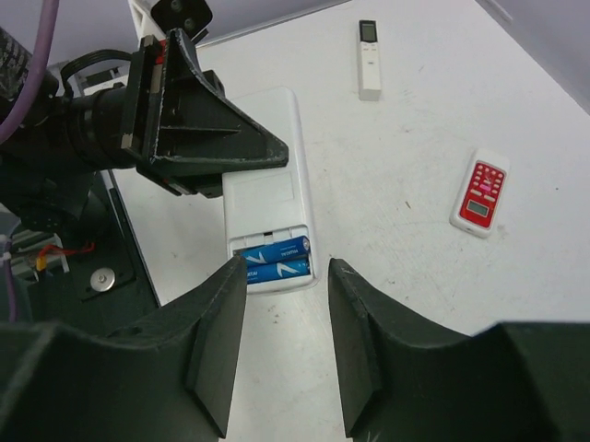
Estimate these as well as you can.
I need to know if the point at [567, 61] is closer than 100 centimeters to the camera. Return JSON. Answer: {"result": true}
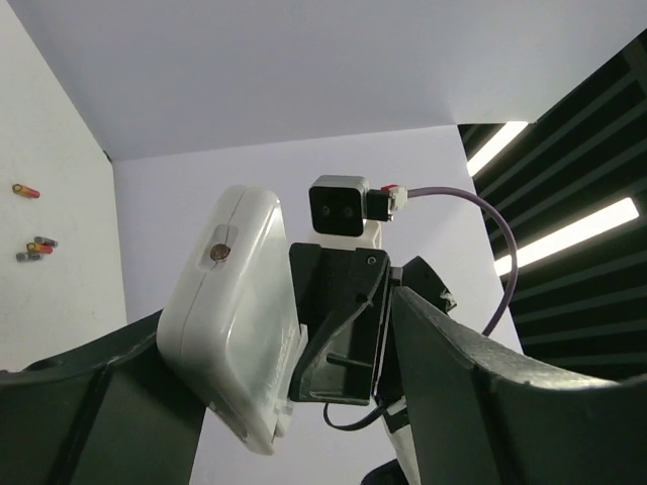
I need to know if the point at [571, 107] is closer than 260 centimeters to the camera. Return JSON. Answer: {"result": true}
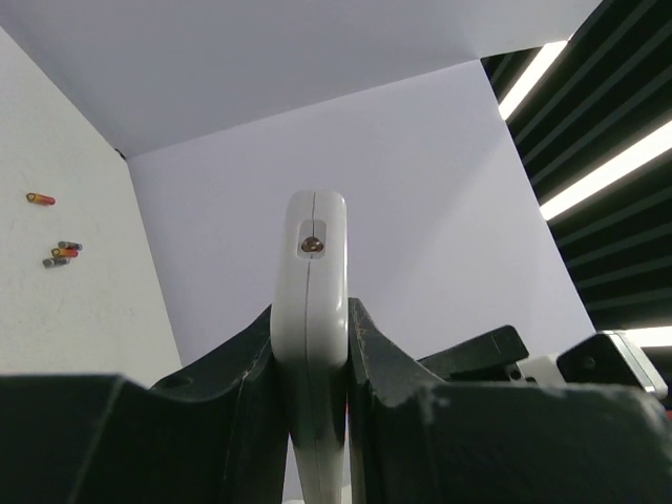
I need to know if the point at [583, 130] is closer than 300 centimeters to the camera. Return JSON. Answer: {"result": true}
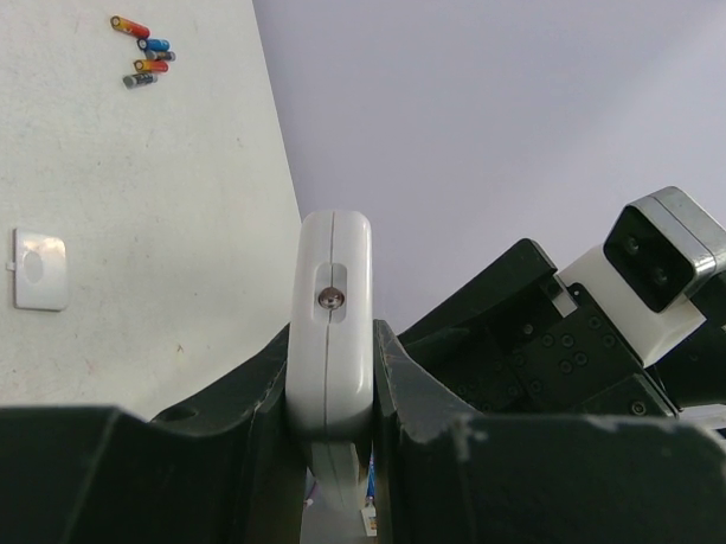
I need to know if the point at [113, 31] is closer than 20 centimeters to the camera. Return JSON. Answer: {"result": false}
